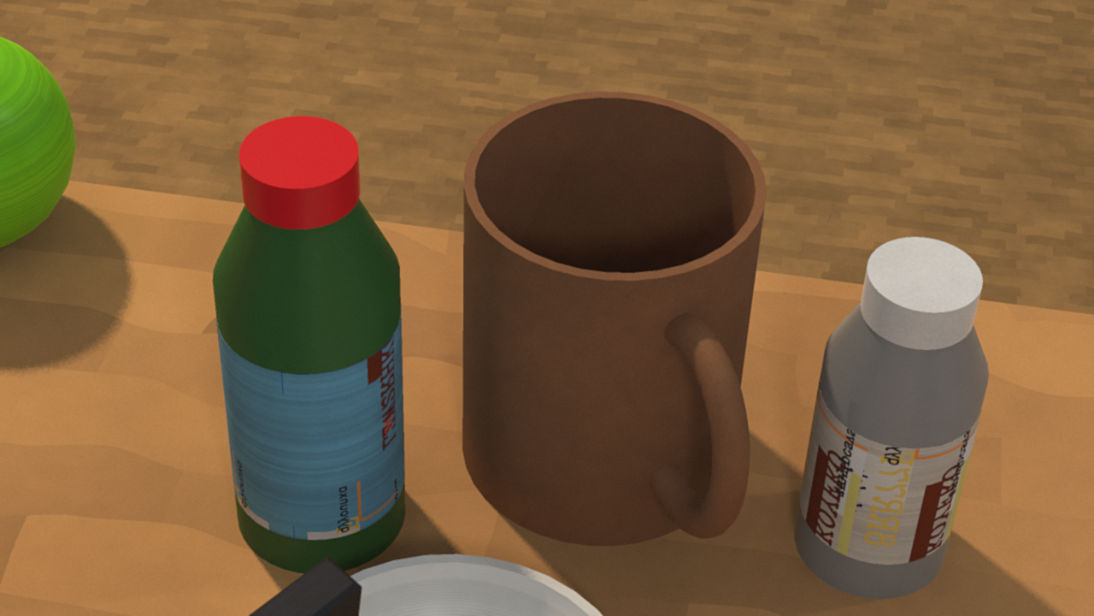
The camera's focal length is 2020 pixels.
Input: Give me the range from the camera to the surface at [326, 241].
Output: Depth: 51.1cm.
Input: The mug at pixel [608, 346] is how far from the camera?
Output: Estimated at 53.8cm.
Input: Distance from camera to the bottle at pixel [894, 423]: does it exceed 100cm?
Output: no
